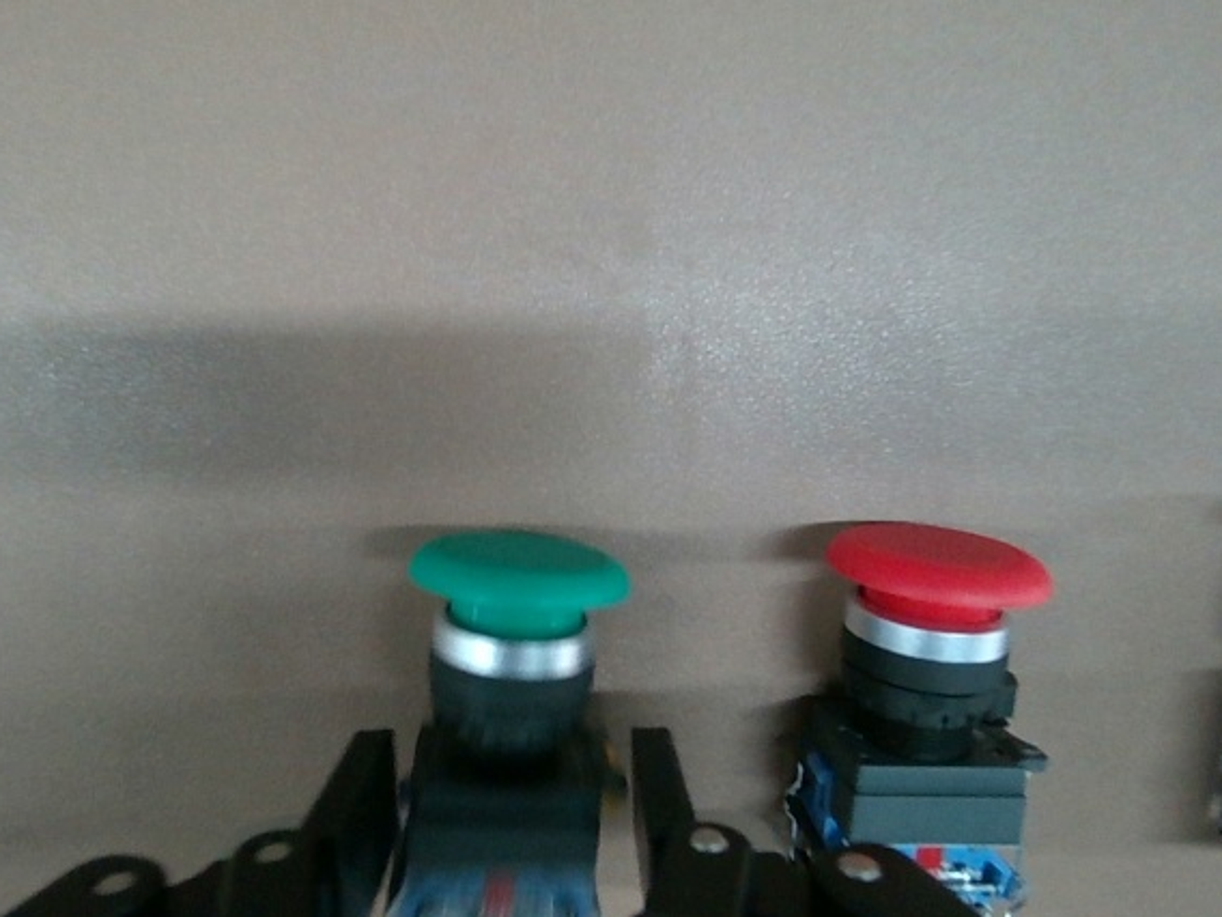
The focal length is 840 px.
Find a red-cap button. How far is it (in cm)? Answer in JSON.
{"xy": [932, 577], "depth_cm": 14.4}
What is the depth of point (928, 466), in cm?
16.9
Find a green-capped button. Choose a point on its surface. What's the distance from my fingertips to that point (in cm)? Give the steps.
Where the fingertips would meet: at (511, 771), depth ≈ 16.4 cm
Green-capped button: at (515, 584), depth ≈ 13.9 cm
Forward = object depth - fingertip depth = 13.9 - 16.4 = -2.5 cm
Right of the fingertips ≈ 0.2 cm
Down from the fingertips ≈ -4.0 cm
Straight-line distance = √(forward² + right² + down²) = √((-2.5)² + 0.2² + (-4.0)²) = 4.7 cm
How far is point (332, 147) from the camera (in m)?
0.157
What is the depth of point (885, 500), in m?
0.170
